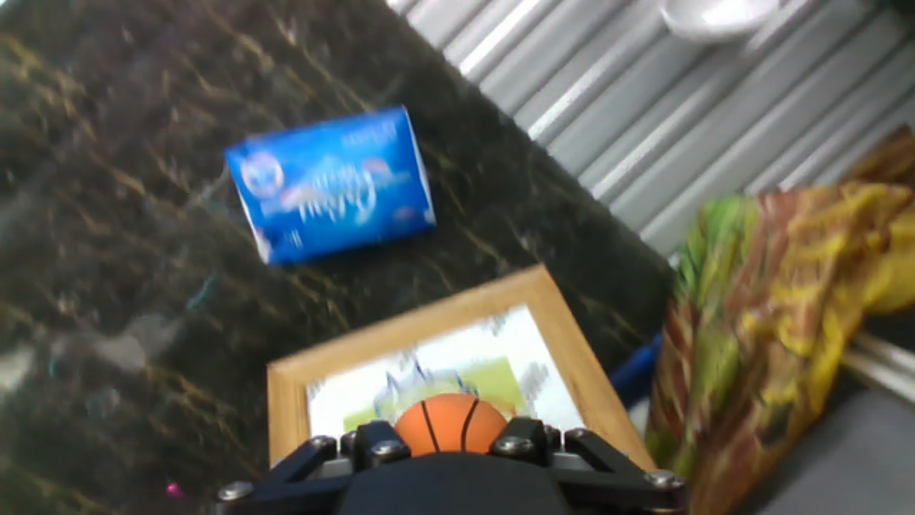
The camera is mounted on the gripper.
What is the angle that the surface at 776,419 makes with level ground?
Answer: about 48 deg
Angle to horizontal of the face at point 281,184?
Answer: about 14 deg
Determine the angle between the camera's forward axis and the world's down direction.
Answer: about 16 deg
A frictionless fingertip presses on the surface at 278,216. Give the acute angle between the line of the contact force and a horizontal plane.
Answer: about 78 deg
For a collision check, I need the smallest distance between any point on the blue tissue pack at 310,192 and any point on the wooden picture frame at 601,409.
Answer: about 7.1 cm
